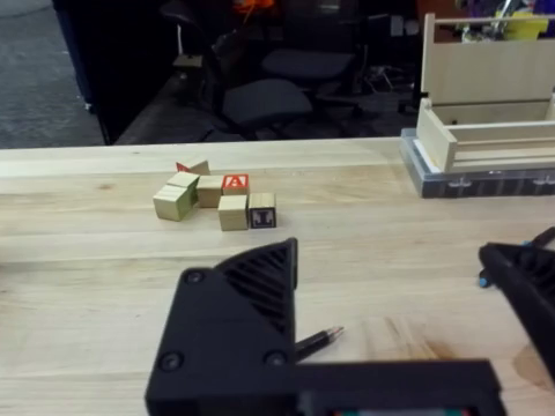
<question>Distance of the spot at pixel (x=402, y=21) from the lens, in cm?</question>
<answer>Its depth is about 258.9 centimetres.</answer>
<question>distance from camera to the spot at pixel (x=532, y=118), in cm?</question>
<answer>Its depth is about 54.5 centimetres.</answer>
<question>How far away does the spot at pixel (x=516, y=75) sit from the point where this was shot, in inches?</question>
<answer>Maybe 20.6 inches.</answer>
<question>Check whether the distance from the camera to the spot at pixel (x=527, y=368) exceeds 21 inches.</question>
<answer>No</answer>
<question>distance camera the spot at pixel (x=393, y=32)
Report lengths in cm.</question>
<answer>About 262.1 centimetres from the camera.</answer>
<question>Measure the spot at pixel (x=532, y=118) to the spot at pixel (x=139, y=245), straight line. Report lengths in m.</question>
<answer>Approximately 0.518 metres.</answer>
